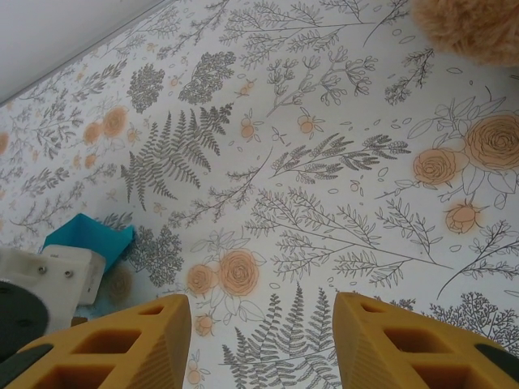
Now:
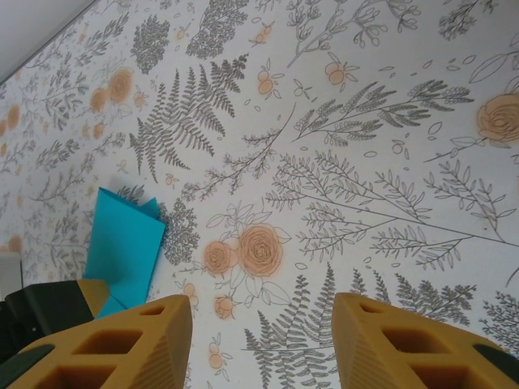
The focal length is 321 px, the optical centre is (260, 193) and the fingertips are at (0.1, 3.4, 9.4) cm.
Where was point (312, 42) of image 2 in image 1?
[287, 98]
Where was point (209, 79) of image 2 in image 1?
[198, 121]
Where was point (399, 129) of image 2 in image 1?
[355, 171]
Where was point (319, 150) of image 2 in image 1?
[292, 186]
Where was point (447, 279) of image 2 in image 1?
[393, 295]
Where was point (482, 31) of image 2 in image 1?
[415, 100]
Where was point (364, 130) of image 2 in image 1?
[328, 171]
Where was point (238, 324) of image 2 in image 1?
[216, 341]
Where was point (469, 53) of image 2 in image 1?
[407, 116]
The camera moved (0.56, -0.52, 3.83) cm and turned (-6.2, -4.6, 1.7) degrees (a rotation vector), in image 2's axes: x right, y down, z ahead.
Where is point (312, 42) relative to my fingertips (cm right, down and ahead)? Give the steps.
Match in image 1: (287, 98)
Lens distortion: small, but the parallax is too slight for a reliable depth
Depth by eye ≈ 23.6 cm
Right of the camera = (x − centre x) × depth ÷ focal length = (312 − 260) × 23.6 ÷ 321 = 3.8 cm
Down from the camera = (y − centre y) × depth ÷ focal length = (42 − 193) × 23.6 ÷ 321 = -11.1 cm
From the fingertips = (right, down, depth) − fingertips = (3.8, -11.1, 23.6) − (0.1, 3.4, 9.4) = (3.7, -14.5, 14.2) cm
Would the fingertips close on that exact spot? no
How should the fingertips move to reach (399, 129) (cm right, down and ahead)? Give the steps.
Match in image 1: (355, 171)
Lens distortion: small
Corrected for the turn = (355, 171) rotated by (6.2, 4.6, -1.7) degrees = (384, 131)
Parallax in x = 384 − 399 = -15 px
Pixels from centre = 384 − 260 = 124 px
Depth = (focal length × move right − pixels from centre × move ahead) ÷ parallax = (321 × 0.56 − 124 × 3.83) ÷ (-15) = (179.76 − 474.92) ÷ (-15) = -295.16 ÷ (-15) = 19.7 cm
Right of the camera = (x − centre x) × depth ÷ focal length = (399 − 260) × 19.7 ÷ 321 = 8.5 cm
Down from the camera = (y − centre y) × depth ÷ focal length = (129 − 193) × 19.7 ÷ 321 = -3.9 cm
From the fingertips = (right, down, depth) − fingertips = (8.5, -3.9, 19.7) − (0.1, 3.4, 9.4) = (8.4, -7.3, 10.3) cm
Would the fingertips close on that exact spot? no
